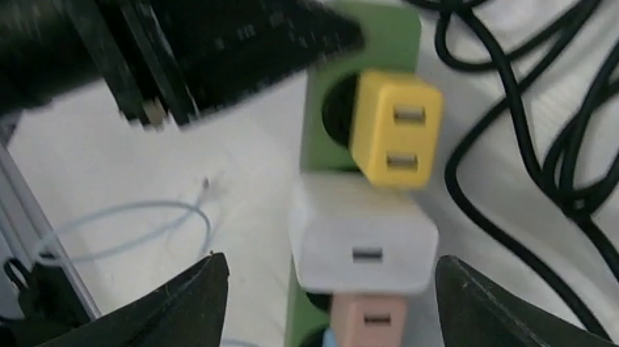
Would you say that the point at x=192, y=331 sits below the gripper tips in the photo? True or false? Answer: True
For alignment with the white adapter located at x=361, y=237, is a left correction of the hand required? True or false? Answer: False
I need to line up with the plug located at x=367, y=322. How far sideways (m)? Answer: Right 0.015m
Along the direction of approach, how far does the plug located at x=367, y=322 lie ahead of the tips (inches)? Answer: 0.9in
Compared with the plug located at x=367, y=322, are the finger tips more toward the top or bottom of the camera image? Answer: Top
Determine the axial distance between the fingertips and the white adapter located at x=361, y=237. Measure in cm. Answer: 3.6cm
